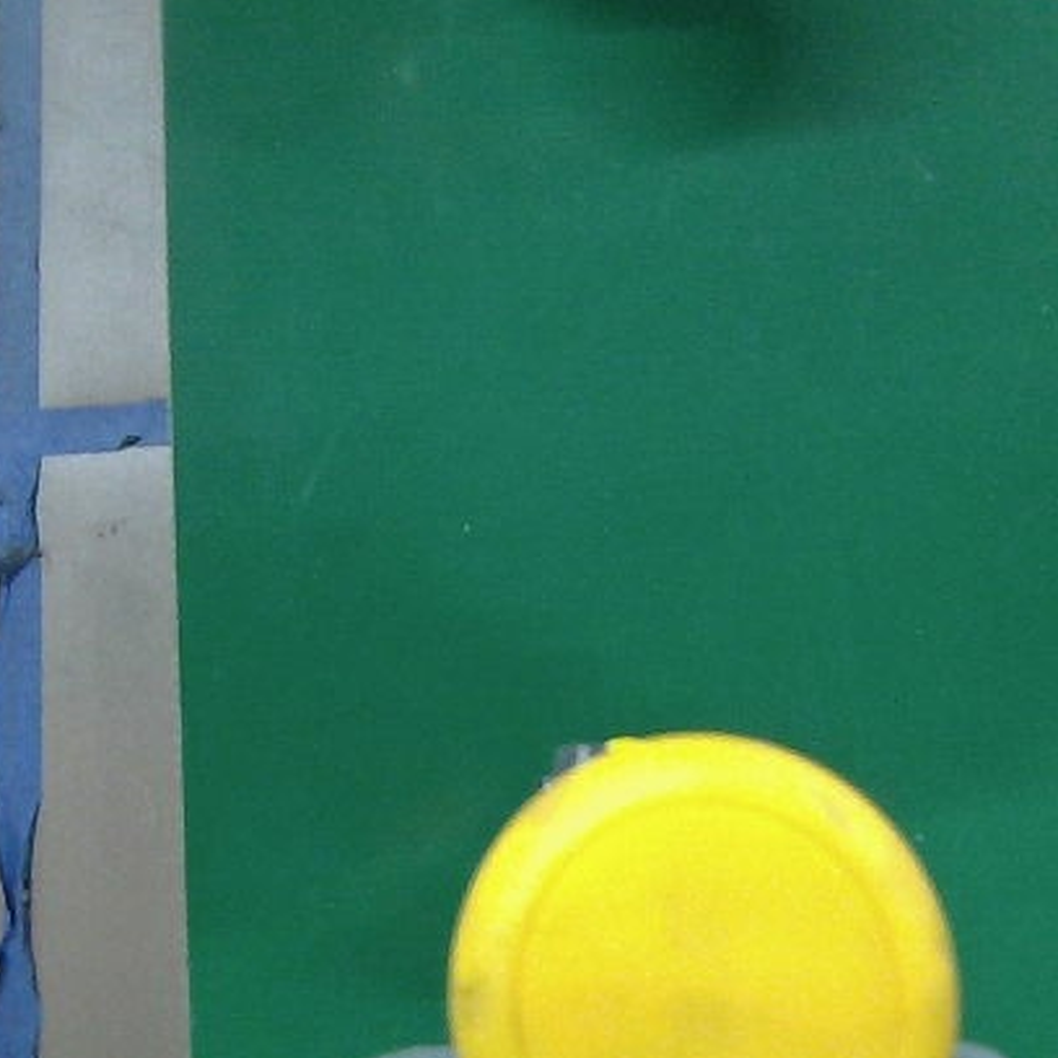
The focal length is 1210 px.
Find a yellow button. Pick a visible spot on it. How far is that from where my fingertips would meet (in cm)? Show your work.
Where the fingertips would meet: pixel (656, 991), depth ≈ 16.0 cm
Yellow button: pixel (704, 973), depth ≈ 10.8 cm
Forward = object depth − fingertip depth = 10.8 − 16.0 = -5.2 cm
Right of the fingertips ≈ 0.0 cm
Down from the fingertips ≈ -2.0 cm
Total distance = √(forward² + right² + down²) = √((-5.2)² + 0.0² + (-2.0)²) = 5.6 cm
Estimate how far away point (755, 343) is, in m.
0.182
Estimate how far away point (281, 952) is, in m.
0.159
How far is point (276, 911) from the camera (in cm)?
15.9
